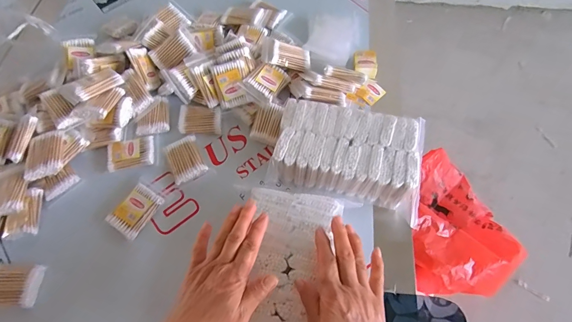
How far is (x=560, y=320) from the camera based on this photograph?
32.02 inches

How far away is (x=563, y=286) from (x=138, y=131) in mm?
1085

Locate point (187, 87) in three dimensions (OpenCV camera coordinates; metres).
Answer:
(-0.170, -0.126, 0.570)

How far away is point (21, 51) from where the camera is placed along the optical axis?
67.1 cm

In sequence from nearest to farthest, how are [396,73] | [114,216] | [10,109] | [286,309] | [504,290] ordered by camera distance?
[286,309]
[114,216]
[10,109]
[504,290]
[396,73]

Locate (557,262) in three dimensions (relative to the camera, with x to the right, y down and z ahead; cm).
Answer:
(73.7, 27.6, 89.7)

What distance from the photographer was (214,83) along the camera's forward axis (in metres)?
0.57

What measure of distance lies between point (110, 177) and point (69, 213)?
0.08 metres

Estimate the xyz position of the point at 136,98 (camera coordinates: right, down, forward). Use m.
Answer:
(-0.258, -0.108, 0.570)

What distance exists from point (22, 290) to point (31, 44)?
501 mm

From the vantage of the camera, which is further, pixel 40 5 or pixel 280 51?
pixel 40 5

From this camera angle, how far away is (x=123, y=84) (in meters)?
0.56

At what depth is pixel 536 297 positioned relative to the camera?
2.767ft

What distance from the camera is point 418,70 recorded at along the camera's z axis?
112.6cm

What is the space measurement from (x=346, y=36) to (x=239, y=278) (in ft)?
1.65

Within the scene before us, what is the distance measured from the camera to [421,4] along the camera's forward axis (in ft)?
4.33

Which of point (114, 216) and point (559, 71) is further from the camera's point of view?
point (559, 71)

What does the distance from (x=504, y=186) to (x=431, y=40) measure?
1.934ft

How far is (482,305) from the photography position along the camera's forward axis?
34.26 inches

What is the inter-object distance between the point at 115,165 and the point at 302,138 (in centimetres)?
30.8

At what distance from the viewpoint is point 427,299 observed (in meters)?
0.45

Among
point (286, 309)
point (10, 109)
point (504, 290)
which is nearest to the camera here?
point (286, 309)

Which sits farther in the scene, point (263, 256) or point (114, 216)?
point (114, 216)
